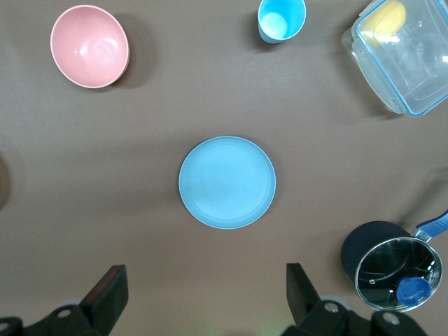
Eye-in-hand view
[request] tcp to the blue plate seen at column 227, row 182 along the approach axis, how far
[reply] 16.5 in
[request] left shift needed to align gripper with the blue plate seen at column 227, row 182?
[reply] No
